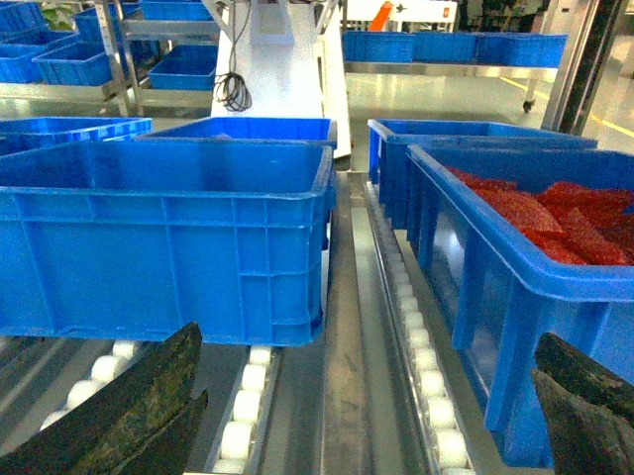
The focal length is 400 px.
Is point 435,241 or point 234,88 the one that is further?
point 234,88

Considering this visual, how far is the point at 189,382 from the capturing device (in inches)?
3.53

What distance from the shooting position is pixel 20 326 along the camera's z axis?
40.8 centimetres

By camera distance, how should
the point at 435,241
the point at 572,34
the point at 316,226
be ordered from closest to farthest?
1. the point at 316,226
2. the point at 435,241
3. the point at 572,34

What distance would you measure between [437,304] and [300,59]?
3.601ft

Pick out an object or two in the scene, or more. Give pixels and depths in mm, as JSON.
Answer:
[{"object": "blue crate", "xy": [535, 228], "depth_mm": 498}]

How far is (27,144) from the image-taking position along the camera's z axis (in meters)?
0.73

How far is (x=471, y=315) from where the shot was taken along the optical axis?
37.7 centimetres

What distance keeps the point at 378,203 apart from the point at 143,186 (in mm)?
447

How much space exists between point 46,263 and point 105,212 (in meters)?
0.09

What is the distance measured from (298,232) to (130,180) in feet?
1.53

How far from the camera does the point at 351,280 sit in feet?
1.66

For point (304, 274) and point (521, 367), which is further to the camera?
point (304, 274)

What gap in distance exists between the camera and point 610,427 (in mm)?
74

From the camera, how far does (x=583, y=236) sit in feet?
1.61

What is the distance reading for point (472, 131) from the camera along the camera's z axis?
1017 mm

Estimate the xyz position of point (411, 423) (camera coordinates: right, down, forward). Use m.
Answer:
(0.079, 0.160, 0.356)

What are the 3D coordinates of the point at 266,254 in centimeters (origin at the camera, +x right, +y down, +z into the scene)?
(-5.2, 0.9, 36.4)
